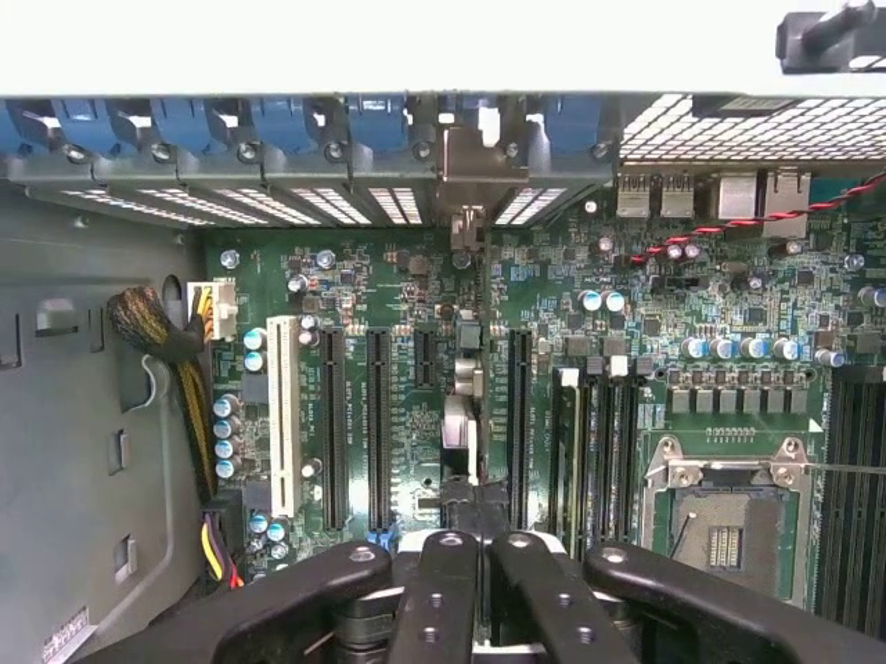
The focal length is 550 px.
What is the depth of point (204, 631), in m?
0.08
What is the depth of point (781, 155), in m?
0.19
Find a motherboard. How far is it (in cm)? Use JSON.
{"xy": [611, 367], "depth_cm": 22.2}
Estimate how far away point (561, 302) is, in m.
0.23
